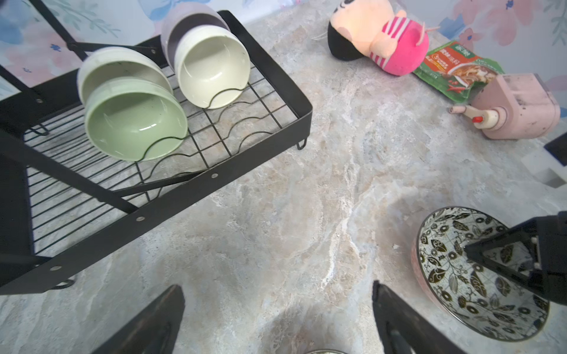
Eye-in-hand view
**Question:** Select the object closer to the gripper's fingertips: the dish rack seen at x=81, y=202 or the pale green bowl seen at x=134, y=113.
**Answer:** pale green bowl

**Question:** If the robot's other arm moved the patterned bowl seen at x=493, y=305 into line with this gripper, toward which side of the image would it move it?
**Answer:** left

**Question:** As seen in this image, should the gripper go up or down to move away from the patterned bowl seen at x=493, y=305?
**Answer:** up

